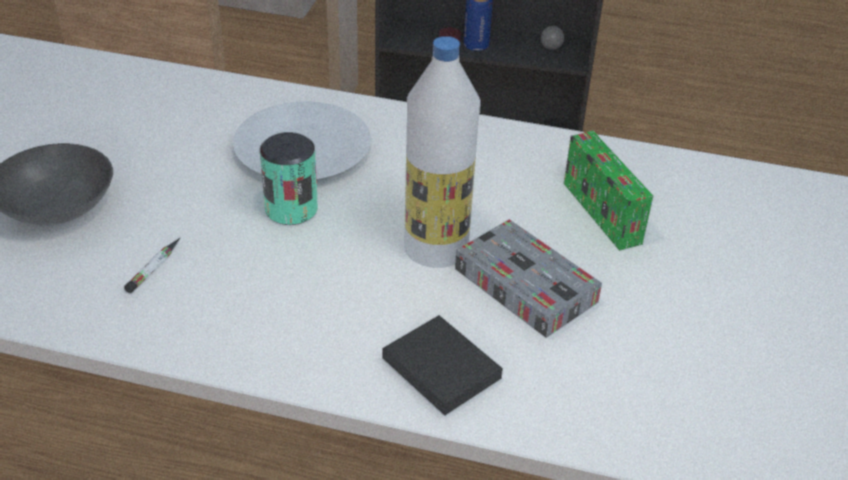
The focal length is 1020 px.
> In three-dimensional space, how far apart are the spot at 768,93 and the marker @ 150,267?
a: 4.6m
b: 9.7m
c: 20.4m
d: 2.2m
d
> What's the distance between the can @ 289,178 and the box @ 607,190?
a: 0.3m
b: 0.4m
b
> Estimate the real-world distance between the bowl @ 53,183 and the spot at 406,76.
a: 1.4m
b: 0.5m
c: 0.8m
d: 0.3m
a
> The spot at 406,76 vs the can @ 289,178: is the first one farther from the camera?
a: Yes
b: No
a
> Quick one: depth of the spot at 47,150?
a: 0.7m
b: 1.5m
b
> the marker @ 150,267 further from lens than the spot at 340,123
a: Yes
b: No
b
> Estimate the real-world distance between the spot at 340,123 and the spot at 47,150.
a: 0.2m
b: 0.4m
b
